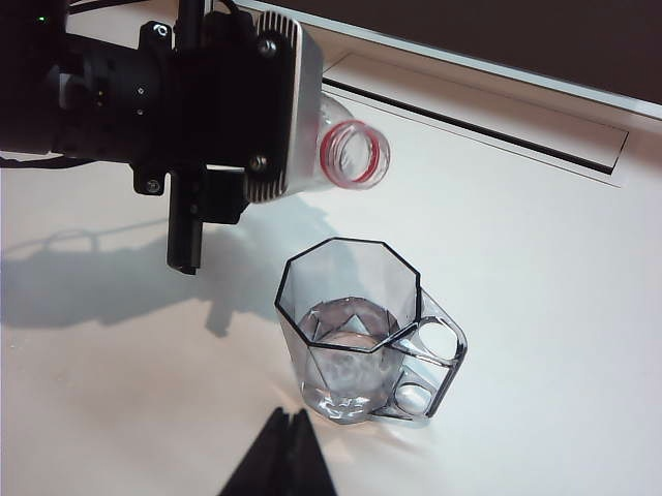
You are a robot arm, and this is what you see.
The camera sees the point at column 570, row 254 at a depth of 408mm.
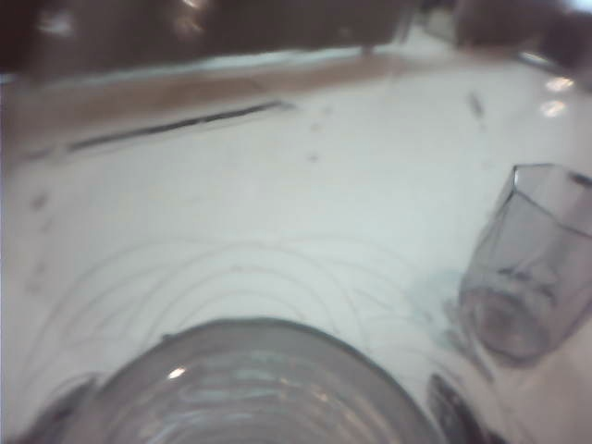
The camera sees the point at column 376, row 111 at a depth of 543mm.
